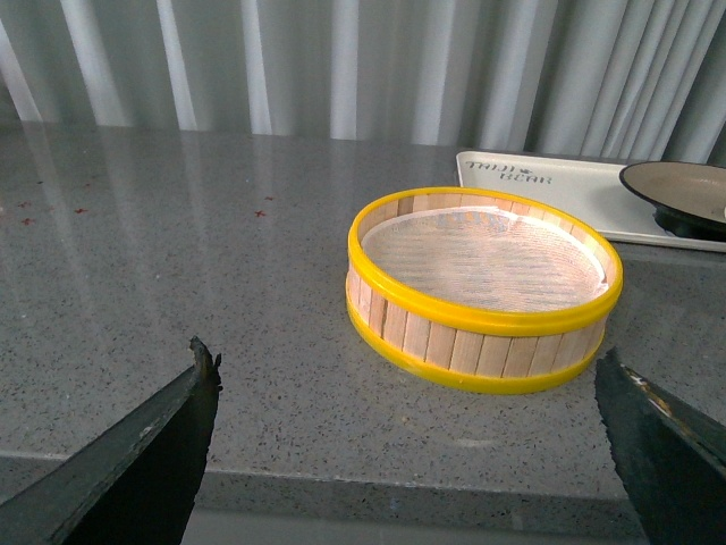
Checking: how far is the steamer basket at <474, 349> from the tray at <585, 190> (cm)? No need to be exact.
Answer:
~50 centimetres.
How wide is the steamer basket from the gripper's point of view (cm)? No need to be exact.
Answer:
~19 centimetres.
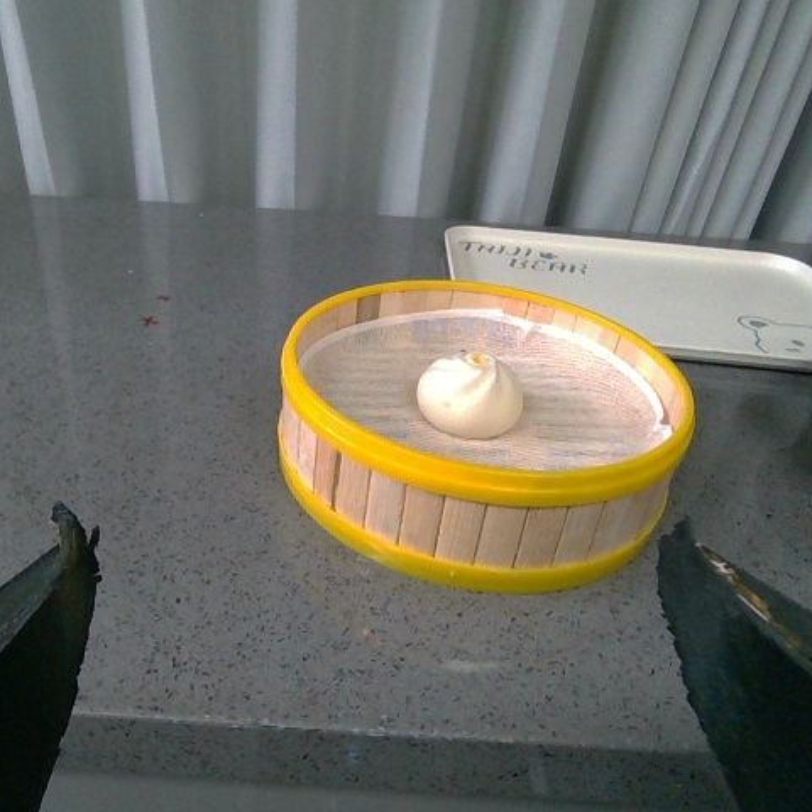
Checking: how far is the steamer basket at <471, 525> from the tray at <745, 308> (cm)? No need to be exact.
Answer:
~50 centimetres.
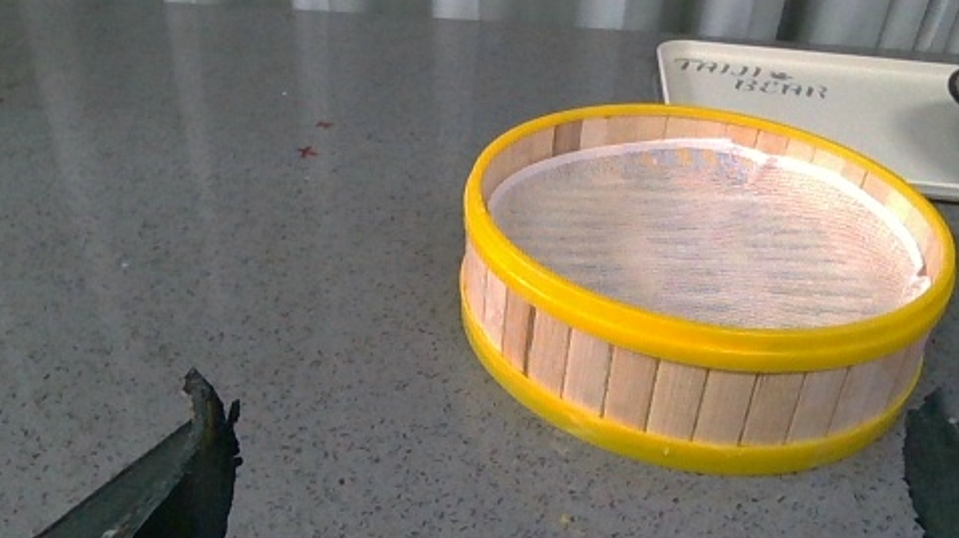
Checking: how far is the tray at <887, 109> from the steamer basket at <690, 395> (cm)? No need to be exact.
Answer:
~49 centimetres.
